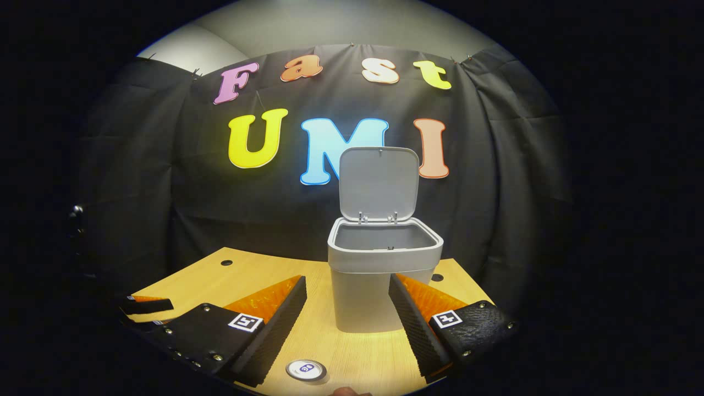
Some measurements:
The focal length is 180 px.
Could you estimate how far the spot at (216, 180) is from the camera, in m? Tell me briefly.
0.613 m, roughly.
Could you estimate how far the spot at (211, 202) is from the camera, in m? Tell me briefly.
0.625 m, roughly.
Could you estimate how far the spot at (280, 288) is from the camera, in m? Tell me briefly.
0.112 m, roughly.
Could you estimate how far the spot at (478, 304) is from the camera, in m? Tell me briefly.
0.063 m, roughly.
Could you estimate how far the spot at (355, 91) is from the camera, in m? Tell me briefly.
0.593 m, roughly.
